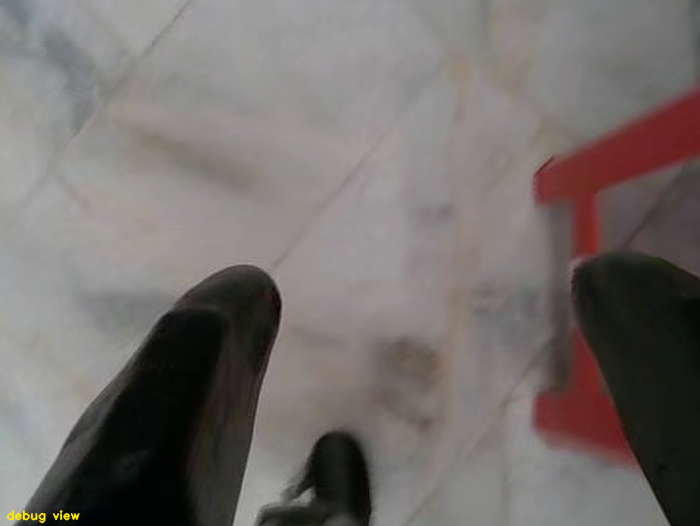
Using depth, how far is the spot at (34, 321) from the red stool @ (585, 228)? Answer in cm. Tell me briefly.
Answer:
roughly 67.2 cm
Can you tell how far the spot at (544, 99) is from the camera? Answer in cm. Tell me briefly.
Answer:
Its depth is about 65.3 cm.
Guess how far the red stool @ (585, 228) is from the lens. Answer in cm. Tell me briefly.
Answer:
I'd estimate 54.1 cm.
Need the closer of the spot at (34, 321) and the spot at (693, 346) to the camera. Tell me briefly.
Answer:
It's the spot at (693, 346).
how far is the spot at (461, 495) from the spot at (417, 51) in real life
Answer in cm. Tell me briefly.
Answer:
Just about 53.7 cm.
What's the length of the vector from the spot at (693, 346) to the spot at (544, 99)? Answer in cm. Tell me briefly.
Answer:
Best guess: 64.9 cm.
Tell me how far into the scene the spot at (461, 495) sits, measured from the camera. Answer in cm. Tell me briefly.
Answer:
Its depth is about 61.5 cm.
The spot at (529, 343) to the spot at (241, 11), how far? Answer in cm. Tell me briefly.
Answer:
Somewhere around 55.3 cm.
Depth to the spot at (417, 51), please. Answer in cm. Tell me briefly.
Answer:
Roughly 67.2 cm.
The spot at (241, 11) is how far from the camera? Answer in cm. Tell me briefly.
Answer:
Maybe 69.9 cm.
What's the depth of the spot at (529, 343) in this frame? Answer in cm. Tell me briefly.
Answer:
62.5 cm, roughly.
